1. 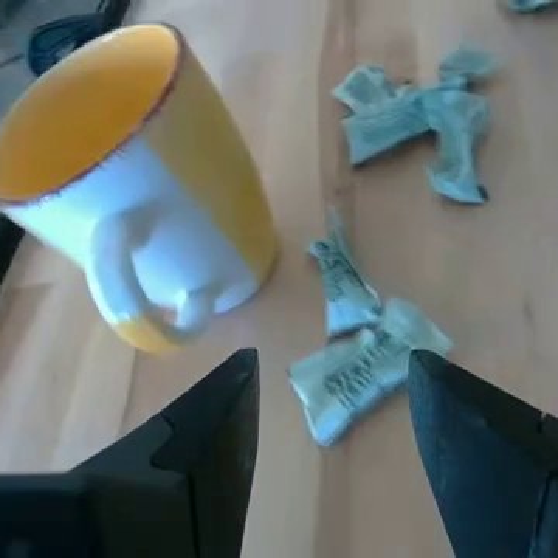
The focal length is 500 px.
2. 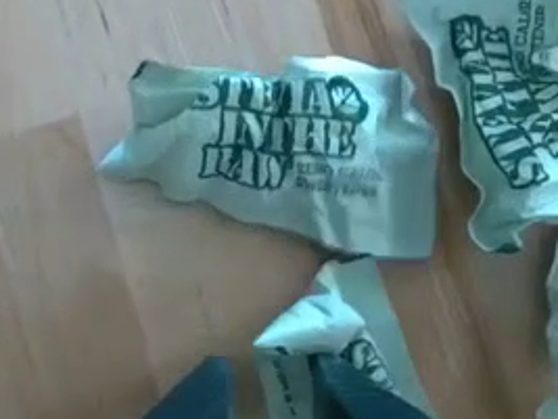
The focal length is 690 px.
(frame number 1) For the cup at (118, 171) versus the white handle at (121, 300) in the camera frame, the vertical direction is up.
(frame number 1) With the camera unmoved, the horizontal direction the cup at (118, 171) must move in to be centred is right.
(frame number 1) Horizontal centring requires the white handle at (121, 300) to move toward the right.
